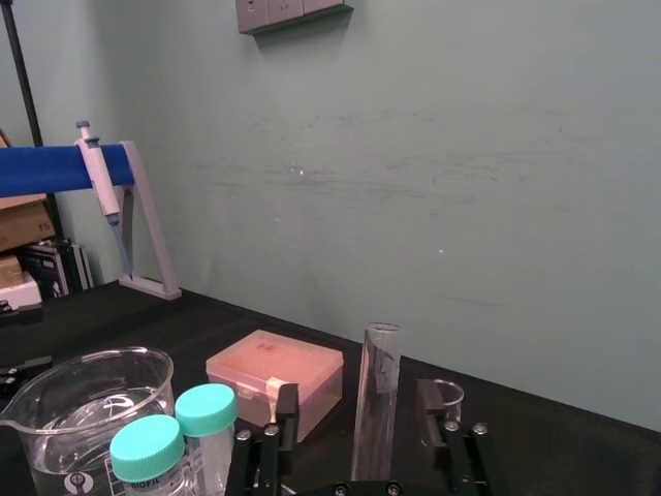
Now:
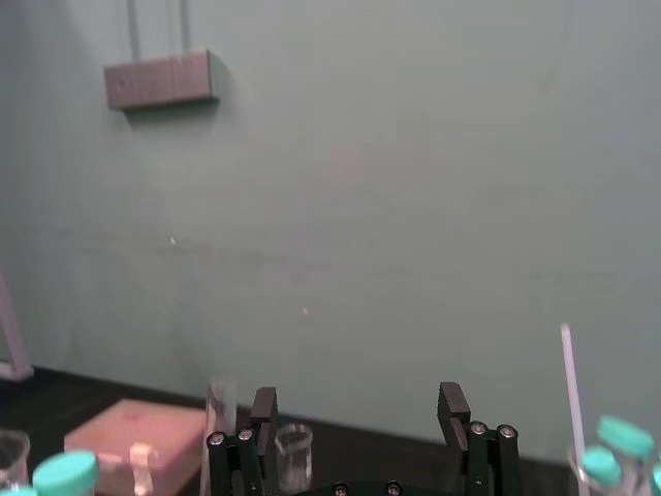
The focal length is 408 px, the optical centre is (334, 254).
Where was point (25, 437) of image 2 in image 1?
[169, 360]
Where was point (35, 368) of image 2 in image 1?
[182, 290]
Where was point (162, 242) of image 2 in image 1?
[291, 174]
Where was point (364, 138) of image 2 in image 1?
[531, 39]
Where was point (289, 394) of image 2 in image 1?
[417, 338]
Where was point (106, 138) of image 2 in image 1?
[238, 67]
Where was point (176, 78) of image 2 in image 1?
out of view
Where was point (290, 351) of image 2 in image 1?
[421, 294]
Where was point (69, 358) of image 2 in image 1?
[210, 283]
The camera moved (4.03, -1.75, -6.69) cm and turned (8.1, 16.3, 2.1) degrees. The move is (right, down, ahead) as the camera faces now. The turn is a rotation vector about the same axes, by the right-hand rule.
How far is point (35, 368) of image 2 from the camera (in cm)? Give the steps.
Match in image 1: (182, 290)
Lens distortion: small
Corrected for the turn = (182, 290) rotated by (-8.1, -16.3, -2.1) degrees = (26, 370)
Shift in x = 26 - 35 = -9 px, too small to triangulate
Estimated depth: about 70.7 cm
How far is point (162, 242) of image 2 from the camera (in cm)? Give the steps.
Match in image 1: (291, 174)
Lens distortion: small
Corrected for the turn = (291, 174) rotated by (-8.1, -16.3, -2.1) degrees = (166, 233)
Shift in y = 233 - 242 = -9 px, too small to triangulate
Estimated depth: about 92.9 cm
